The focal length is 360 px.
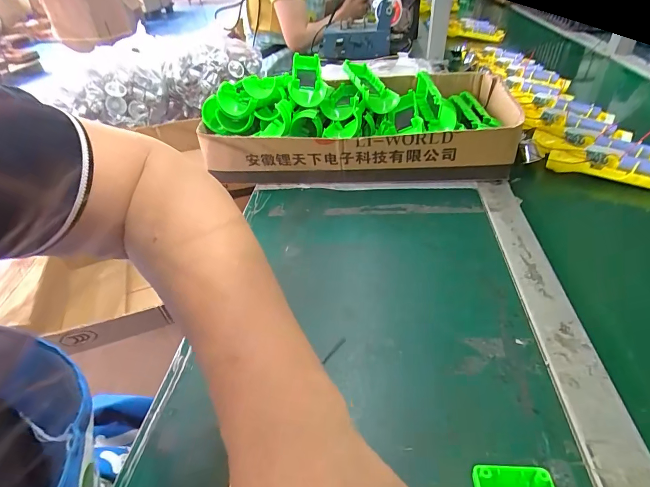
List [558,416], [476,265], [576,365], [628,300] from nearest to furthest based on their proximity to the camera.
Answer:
[558,416]
[576,365]
[476,265]
[628,300]

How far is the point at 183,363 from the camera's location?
11.99 inches

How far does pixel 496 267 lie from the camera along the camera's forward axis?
1.154 ft

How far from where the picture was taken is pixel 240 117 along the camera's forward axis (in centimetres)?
51.8

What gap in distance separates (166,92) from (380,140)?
0.852 meters

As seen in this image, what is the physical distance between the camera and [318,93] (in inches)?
19.46

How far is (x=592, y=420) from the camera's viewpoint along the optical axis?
243 mm

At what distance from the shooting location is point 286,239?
424 millimetres

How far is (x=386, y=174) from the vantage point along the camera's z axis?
486 mm

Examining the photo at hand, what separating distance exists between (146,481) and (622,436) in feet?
1.011

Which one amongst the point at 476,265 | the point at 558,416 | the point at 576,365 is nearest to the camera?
the point at 558,416

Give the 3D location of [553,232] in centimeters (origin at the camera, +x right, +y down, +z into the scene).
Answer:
(33.6, -1.7, 53.4)

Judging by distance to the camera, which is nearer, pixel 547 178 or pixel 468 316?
pixel 468 316

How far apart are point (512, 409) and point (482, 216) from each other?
231 millimetres

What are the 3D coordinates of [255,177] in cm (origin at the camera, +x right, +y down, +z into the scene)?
(-9.9, -9.4, 51.8)

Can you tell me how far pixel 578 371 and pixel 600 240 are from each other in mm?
324

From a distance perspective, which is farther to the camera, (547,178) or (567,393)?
(547,178)

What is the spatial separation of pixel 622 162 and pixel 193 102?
3.239 ft

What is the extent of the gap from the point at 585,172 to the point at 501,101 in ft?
0.580

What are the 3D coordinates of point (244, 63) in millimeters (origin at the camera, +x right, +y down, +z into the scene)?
(-246, -551, 1109)

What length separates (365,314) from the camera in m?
0.331

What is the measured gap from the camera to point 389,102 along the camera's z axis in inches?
20.21

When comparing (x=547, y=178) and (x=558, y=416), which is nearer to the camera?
(x=558, y=416)
